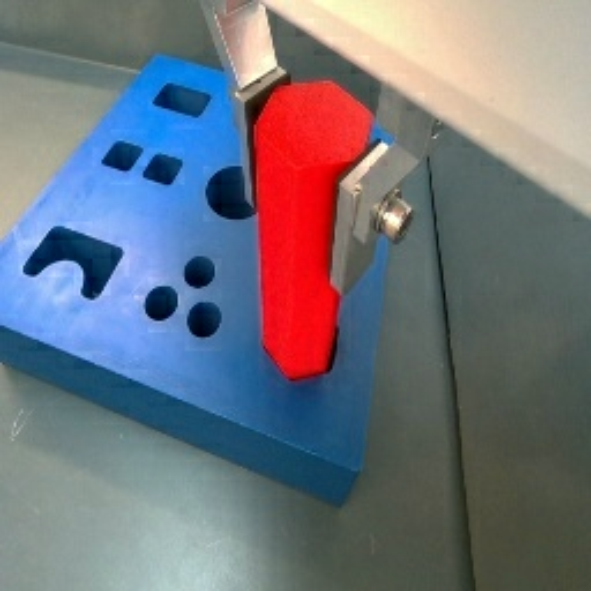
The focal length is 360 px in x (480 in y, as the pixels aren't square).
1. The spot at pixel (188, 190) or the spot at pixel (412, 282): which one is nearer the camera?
the spot at pixel (188, 190)
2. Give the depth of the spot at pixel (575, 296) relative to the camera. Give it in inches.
8.3 in
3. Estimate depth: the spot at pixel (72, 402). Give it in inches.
8.9 in
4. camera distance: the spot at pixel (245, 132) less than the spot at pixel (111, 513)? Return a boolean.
true
